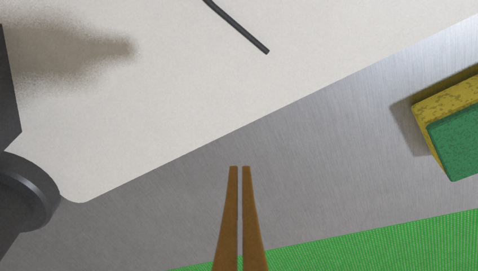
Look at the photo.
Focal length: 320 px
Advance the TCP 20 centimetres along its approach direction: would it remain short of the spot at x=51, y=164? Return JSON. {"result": false}
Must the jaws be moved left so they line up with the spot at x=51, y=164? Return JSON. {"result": true}
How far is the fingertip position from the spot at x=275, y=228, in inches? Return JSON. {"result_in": 8.9}
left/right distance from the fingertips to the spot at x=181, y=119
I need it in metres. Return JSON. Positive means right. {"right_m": -0.045}
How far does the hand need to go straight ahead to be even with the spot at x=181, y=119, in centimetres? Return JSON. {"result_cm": 12.2}
